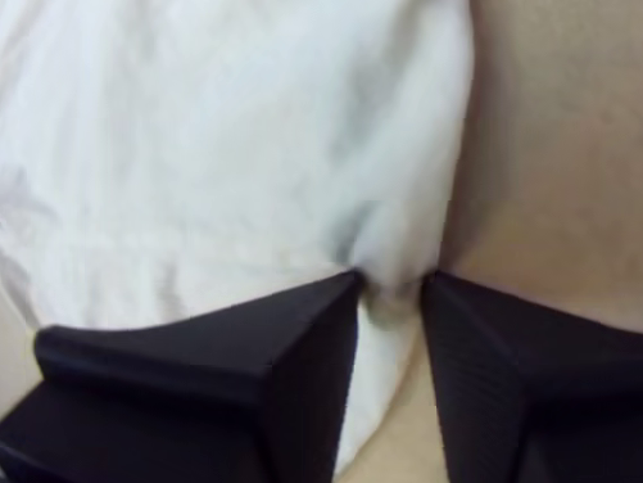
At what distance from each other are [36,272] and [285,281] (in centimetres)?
14.1

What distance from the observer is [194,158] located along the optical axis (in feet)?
0.412

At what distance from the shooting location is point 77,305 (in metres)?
0.176

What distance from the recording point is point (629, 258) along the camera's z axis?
0.307 feet

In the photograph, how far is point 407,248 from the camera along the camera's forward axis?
0.103 metres

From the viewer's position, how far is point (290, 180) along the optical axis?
11.7 centimetres

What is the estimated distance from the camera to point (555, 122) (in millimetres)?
89

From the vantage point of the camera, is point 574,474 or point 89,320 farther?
point 89,320

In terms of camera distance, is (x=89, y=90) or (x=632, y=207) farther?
(x=89, y=90)

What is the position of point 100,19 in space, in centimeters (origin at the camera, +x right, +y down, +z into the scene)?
(-7.9, -7.0, 12.3)

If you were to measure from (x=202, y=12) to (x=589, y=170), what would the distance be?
0.366 feet

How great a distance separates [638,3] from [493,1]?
0.037 metres

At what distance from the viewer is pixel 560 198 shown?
0.312ft

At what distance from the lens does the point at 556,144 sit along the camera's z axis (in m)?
0.091

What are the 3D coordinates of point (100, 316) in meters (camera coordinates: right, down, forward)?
(-0.095, 0.035, 0.172)

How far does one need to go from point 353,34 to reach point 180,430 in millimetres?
90

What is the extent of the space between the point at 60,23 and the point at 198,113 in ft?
0.255

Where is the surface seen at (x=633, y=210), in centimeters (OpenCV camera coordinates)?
(7.6, -0.5, 8.9)

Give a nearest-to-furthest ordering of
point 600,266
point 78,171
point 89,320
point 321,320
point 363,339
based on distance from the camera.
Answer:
point 321,320 < point 600,266 < point 363,339 < point 78,171 < point 89,320

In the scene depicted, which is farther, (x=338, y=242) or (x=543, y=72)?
(x=338, y=242)

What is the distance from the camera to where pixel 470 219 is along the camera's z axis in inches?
4.10

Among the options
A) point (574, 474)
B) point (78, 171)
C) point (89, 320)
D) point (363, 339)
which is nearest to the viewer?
point (574, 474)

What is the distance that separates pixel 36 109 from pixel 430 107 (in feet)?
0.509
